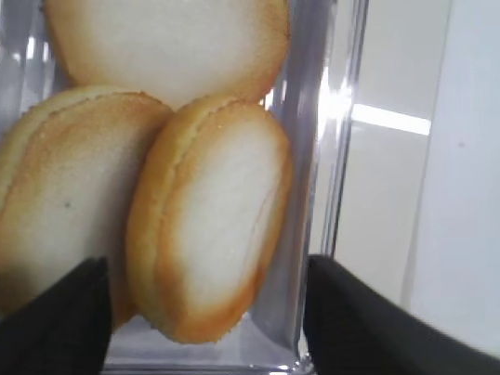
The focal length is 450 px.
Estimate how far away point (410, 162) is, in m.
0.249
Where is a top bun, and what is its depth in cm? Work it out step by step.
Pixel: (180, 51)
Opposite edges: (57, 54), (285, 54)
Size in the image = 285 - 57 = 228 px
Physical size ≈ 9.4 cm
Distance from the camera = focal length * physical size / size in the image = 450 * 9.4 / 228 = 18.6 cm
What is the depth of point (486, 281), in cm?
26.9
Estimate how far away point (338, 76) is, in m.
0.233
